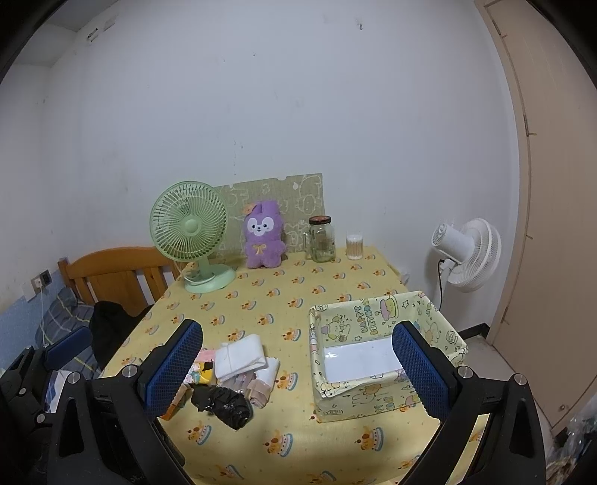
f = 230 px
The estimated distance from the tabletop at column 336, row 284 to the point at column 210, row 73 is 85.3 cm.
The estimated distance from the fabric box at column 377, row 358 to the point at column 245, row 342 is 22.1 cm.
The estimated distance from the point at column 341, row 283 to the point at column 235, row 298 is 28.5 cm.
